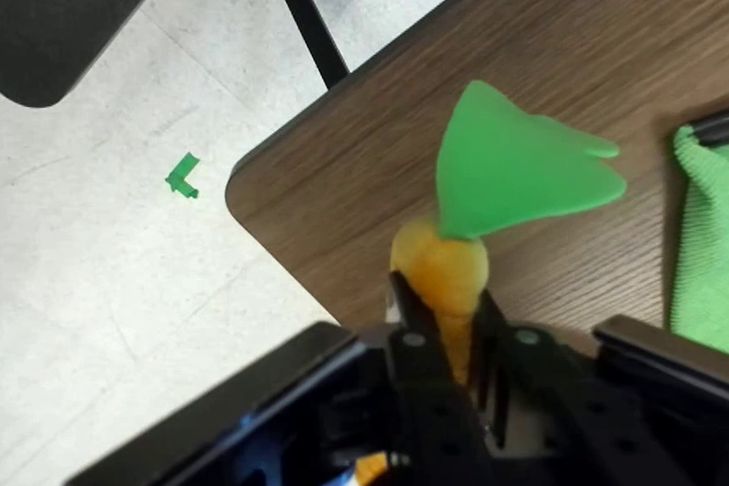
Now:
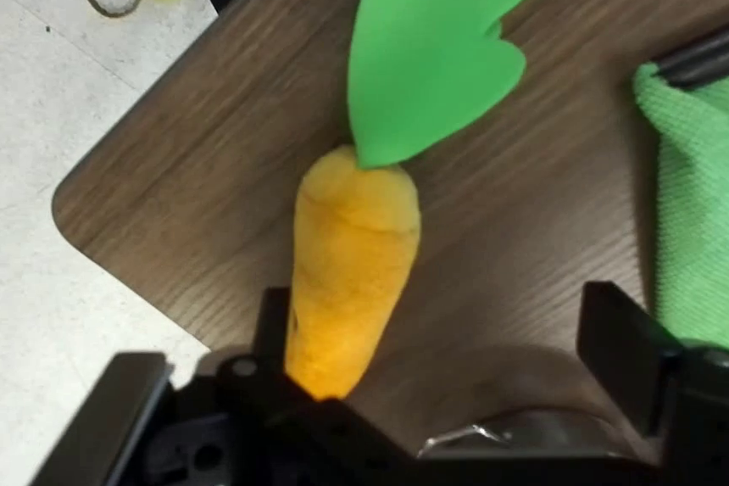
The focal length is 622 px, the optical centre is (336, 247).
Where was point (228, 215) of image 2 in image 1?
[354, 208]
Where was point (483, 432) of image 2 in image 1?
hidden
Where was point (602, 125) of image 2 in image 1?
[646, 166]
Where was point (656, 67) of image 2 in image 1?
[692, 129]
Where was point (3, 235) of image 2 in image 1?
[58, 184]
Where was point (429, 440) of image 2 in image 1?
hidden
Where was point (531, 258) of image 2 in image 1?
[578, 259]
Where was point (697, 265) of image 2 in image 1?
[705, 276]
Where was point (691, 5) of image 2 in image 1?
[723, 86]
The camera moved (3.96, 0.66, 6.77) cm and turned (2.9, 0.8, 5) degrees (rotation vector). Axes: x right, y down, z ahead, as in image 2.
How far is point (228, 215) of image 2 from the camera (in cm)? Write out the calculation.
Same point in image 1: (354, 208)
Lens distortion: small
With the camera's turn undone = (354, 208) rotated by (-2.9, -0.8, -5) degrees = (343, 238)
Disparity in x = 343 − 228 = 115 px
Pixels from centre = 343 − 336 = 7 px
Depth = (focal length × move right − pixels from centre × move ahead) / disparity = (622 × 3.96 − 7 × 6.77) / 115 = (2463.12 − 47.39) / 115 = 2415.73 / 115 = 21.0 cm
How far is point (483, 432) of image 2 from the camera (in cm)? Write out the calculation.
Same point in image 1: hidden, so can't triangulate
Estimated depth ≈ 25.3 cm
